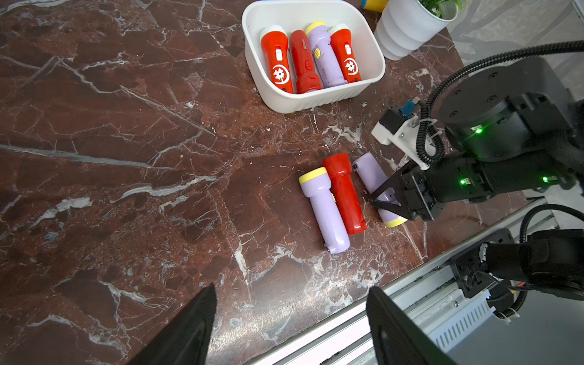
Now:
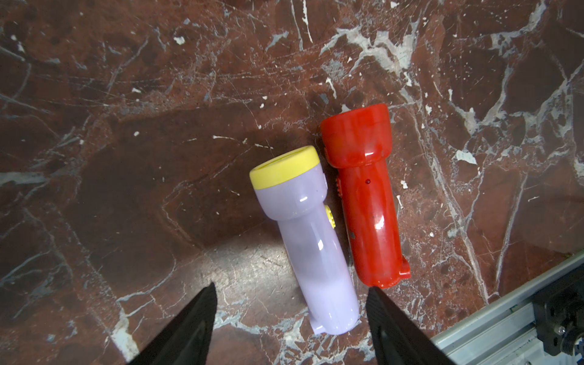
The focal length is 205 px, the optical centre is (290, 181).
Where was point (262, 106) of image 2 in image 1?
[299, 154]
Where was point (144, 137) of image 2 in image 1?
[254, 164]
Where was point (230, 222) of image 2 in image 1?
[287, 203]
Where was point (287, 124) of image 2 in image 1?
[310, 162]
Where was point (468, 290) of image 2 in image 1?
[409, 252]
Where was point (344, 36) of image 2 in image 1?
[331, 128]
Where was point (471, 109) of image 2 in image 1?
[392, 158]
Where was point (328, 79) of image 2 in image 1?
[325, 145]
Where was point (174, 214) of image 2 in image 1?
[264, 198]
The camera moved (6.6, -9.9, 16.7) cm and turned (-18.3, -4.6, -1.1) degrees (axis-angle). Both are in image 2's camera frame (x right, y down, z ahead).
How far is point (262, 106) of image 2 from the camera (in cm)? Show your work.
Same point in image 1: (299, 154)
Lens distortion: small
With the camera's turn undone = (299, 154) rotated by (18.3, 4.6, 1.1) degrees = (319, 82)
Disparity in x = 319 − 262 = 57 px
Pixels from centre = 319 − 290 = 29 px
Depth = (focal length × move right − pixels from centre × move ahead) ÷ disparity = (205 × 6.6 − 29 × 16.7) ÷ 57 = (1353 − 484.3) ÷ 57 = 868.7 ÷ 57 = 15.2 cm
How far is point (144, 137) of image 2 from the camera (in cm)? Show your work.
Same point in image 1: (254, 164)
Lens distortion: small
With the camera's turn undone = (254, 164) rotated by (18.3, 4.6, 1.1) degrees = (270, 94)
Disparity in x = 270 − 144 = 126 px
Pixels from centre = 270 − 290 = -20 px
Depth = (focal length × move right − pixels from centre × move ahead) ÷ disparity = (205 × 6.6 − (-20) × 16.7) ÷ 126 = (1353 − (-334)) ÷ 126 = 1687 ÷ 126 = 13.4 cm
